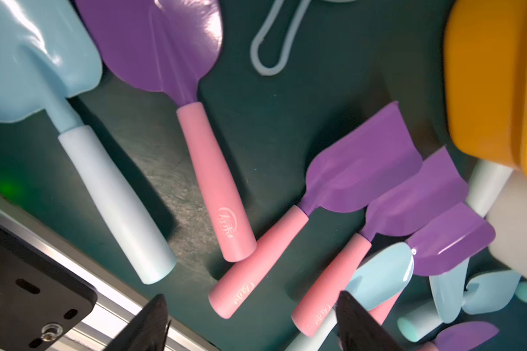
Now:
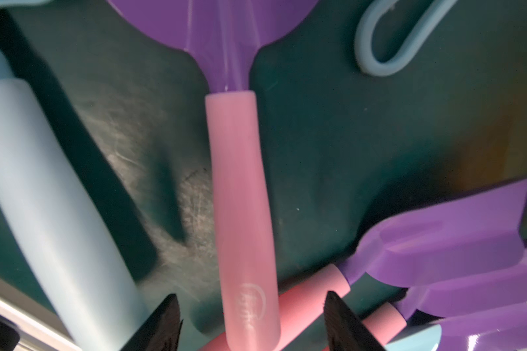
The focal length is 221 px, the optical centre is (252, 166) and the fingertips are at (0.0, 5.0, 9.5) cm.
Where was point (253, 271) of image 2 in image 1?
[223, 201]
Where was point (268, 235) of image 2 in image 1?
[227, 176]
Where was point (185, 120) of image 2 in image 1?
[170, 128]
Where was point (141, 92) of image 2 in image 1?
[144, 119]
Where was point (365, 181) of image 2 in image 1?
[294, 140]
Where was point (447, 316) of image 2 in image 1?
[408, 234]
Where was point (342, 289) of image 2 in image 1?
[303, 219]
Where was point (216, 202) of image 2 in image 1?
[195, 168]
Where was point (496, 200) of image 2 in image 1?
[382, 125]
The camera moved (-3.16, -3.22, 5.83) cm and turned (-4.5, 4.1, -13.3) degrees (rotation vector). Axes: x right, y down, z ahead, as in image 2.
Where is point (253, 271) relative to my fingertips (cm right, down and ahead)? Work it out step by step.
Same point in image 1: (223, 201)
Lens distortion: small
Without the rotation = (223, 201) rotated by (4.5, -4.1, 13.3) degrees = (202, 174)
Parallax in y = 174 - 271 = -97 px
Pixels from centre = 174 - 166 = 8 px
Depth = (focal length * move down - pixels from centre * move ahead) / parallax = (221 * (-3.22) - 8 * 5.83) / (-97) = (-711.62 - 46.64) / (-97) = -758.26 / (-97) = 7.8 cm
Right of the camera ≈ 0.0 cm
Down from the camera ≈ 3.5 cm
From the fingertips = (right, down, depth) - fingertips = (0.0, 3.5, 7.8) - (0.0, 5.0, 9.5) = (0.0, -1.5, -1.7) cm
Would the fingertips close on that exact spot? no
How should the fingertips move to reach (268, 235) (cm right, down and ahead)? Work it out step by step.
Same point in image 1: (227, 176)
Lens distortion: small
Without the rotation = (227, 176) rotated by (4.5, -4.1, 13.3) degrees = (211, 151)
Parallax in y = 151 - 235 = -84 px
Pixels from centre = 151 - 166 = -15 px
Depth = (focal length * move down - pixels from centre * move ahead) / parallax = (221 * (-3.22) - (-15) * 5.83) / (-84) = (-711.62 - (-87.45)) / (-84) = -624.17 / (-84) = 7.4 cm
Right of the camera = (x - centre x) * depth / focal length = (268 - 252) * 7.4 / 221 = 0.5 cm
Down from the camera = (y - centre y) * depth / focal length = (235 - 166) * 7.4 / 221 = 2.3 cm
From the fingertips = (right, down, depth) - fingertips = (0.5, 2.3, 7.4) - (0.0, 5.0, 9.5) = (0.5, -2.7, -2.1) cm
Would the fingertips close on that exact spot? no
